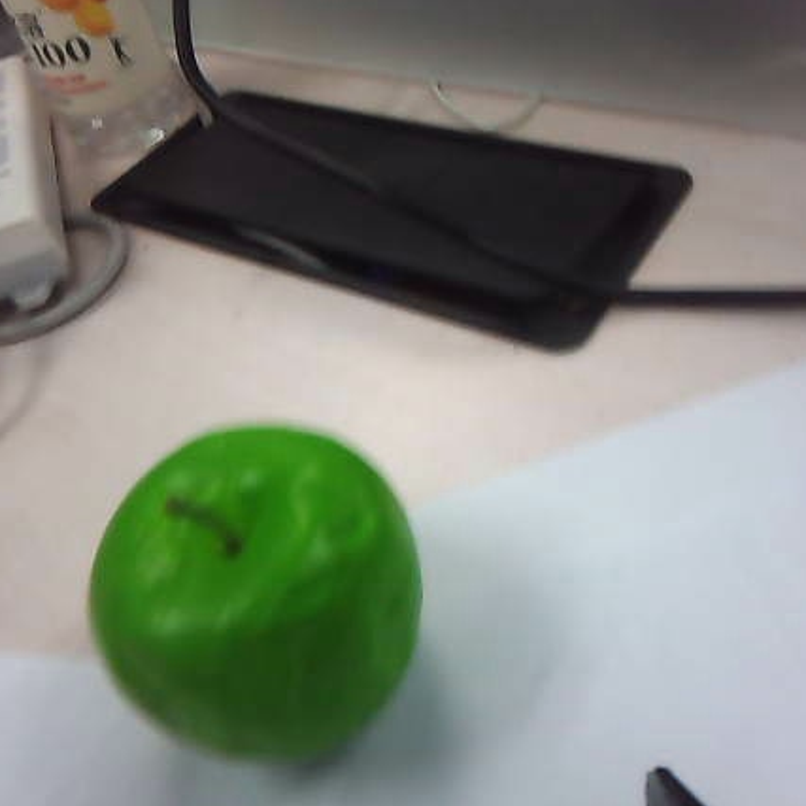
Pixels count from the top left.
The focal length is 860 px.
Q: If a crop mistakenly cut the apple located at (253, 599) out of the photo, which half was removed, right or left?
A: left
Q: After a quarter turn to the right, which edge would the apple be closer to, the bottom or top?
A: top
